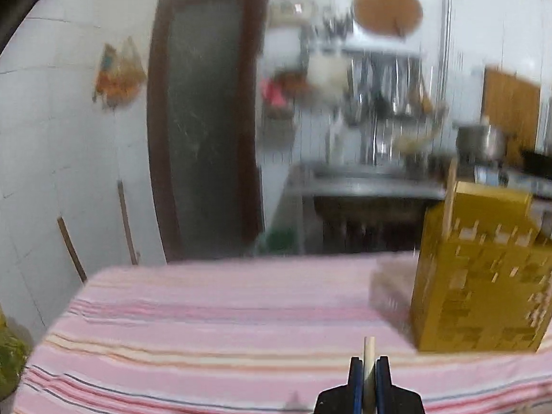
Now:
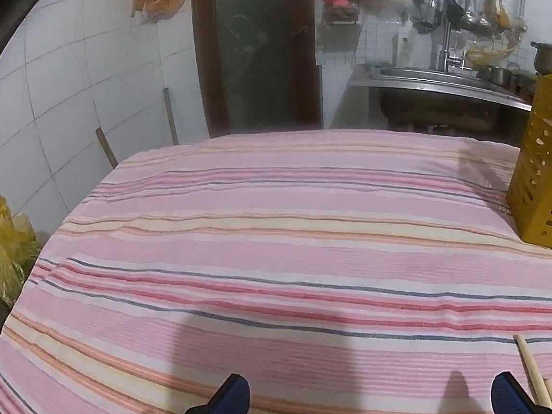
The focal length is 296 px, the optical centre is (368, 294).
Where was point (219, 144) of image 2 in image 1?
[177, 274]
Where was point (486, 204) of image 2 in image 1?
[389, 325]
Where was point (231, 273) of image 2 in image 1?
[204, 402]
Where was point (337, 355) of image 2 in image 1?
out of view
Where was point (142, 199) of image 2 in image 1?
[119, 326]
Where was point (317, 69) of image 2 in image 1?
[258, 171]
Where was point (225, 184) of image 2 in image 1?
[187, 321]
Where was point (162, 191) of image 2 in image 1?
[135, 321]
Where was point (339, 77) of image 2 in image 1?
[277, 175]
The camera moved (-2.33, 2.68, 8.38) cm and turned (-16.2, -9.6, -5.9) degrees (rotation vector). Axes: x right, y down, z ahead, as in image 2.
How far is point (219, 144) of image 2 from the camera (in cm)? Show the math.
Match in image 1: (177, 274)
Lens distortion: too large to triangulate
Depth by eye ≈ 31.3 cm
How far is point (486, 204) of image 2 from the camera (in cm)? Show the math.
Match in image 1: (389, 325)
Lens distortion: too large to triangulate
Depth by eye ≈ 23.6 cm
